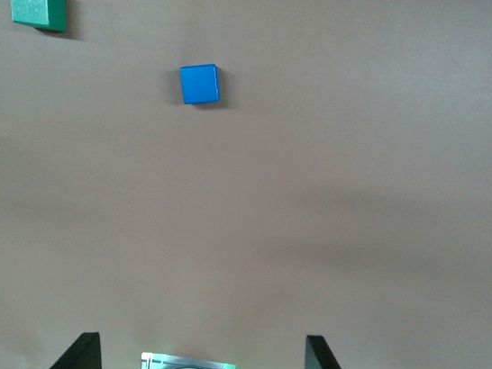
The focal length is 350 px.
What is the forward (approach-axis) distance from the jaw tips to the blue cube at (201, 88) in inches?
13.7
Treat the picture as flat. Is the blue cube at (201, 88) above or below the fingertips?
above
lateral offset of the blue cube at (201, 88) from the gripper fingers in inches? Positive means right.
-1.0
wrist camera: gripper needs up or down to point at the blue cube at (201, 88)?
up
